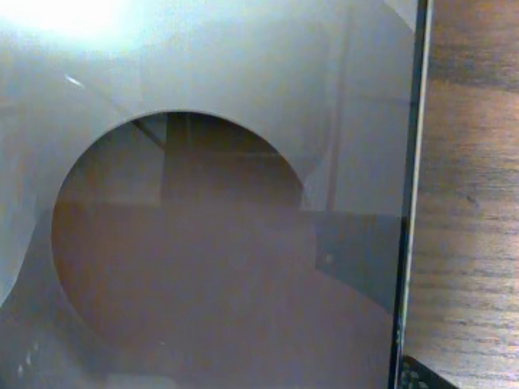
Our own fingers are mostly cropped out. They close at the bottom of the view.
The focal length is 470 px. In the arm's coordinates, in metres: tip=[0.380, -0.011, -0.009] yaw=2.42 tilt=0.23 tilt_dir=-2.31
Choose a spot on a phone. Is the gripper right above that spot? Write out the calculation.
Phone: at (182, 94)
Where the gripper would land: (200, 382)
Offset right in the image: about -0.003 m
Offset up in the image: about 0.056 m
Image right, in the arm's axes = (cos(yaw), sin(yaw)) = (cos(2.42), sin(2.42)) = (-0.751, 0.661)
Image up, in the arm's axes = (-sin(yaw), cos(yaw)) = (-0.661, -0.751)
Move = offset right * image right + offset up * image up = -0.003 * (-0.751, 0.661) + 0.056 * (-0.661, -0.751) = (-0.035, -0.044) m
New position = tip + move = (0.380, -0.011) + (-0.035, -0.044) = (0.345, -0.055) m
Distance to move = sqrt((-0.035)^2 + (-0.044)^2) = 0.056 m
Lined up (within 0.02 m)? 0.056 >= 0.02, so no
